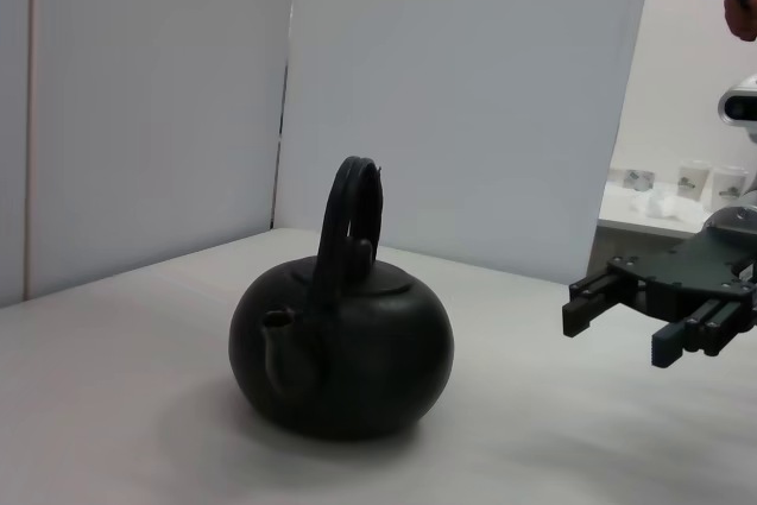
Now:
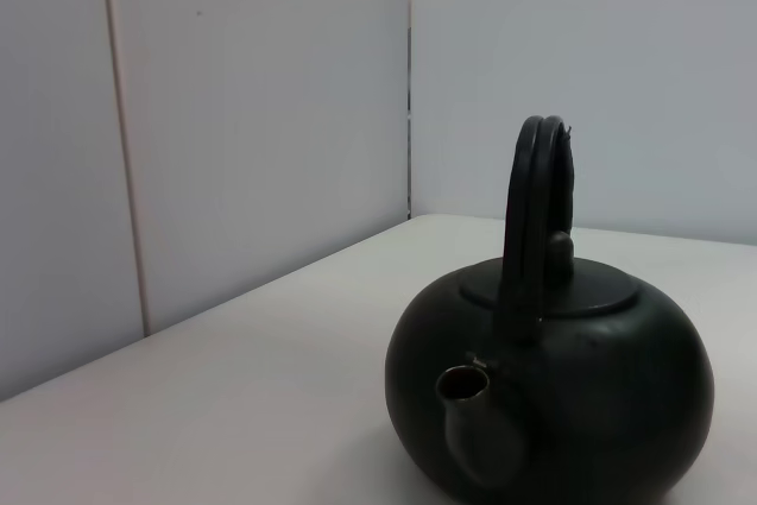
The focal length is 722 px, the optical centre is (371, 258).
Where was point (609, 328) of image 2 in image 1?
[384, 304]
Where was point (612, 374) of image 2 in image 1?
[381, 333]
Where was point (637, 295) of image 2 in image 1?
[409, 286]
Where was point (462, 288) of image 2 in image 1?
[293, 271]
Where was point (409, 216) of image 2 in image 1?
[271, 227]
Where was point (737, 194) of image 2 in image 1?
[534, 236]
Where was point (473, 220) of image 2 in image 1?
hidden
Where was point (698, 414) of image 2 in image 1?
[437, 367]
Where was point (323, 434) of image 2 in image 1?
[177, 380]
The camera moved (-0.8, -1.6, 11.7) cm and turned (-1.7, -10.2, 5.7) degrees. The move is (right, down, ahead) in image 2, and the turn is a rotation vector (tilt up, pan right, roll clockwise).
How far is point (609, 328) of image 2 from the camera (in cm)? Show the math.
Match in image 1: (384, 304)
Lens distortion: small
Corrected for the turn = (384, 304) rotated by (1.7, 10.2, -5.7) degrees = (518, 275)
Shift in x = 518 - 609 = -91 px
Pixels from centre = 518 - 371 = 147 px
Depth = (focal length · move right - pixels from centre · move ahead) / shift = (722 · (-0.8) - 147 · 11.7) / (-91) = (-577.6 - 1719.9) / (-91) = -2297.5 / (-91) = 25.2 cm
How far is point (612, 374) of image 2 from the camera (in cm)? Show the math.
Match in image 1: (381, 333)
Lens distortion: small
Corrected for the turn = (381, 333) rotated by (1.7, 10.2, -5.7) degrees = (517, 305)
Shift in x = 517 - 612 = -95 px
Pixels from centre = 517 - 371 = 146 px
Depth = (focal length · move right - pixels from centre · move ahead) / shift = (722 · (-0.8) - 146 · 11.7) / (-95) = (-577.6 - 1708.2) / (-95) = -2285.8 / (-95) = 24.1 cm
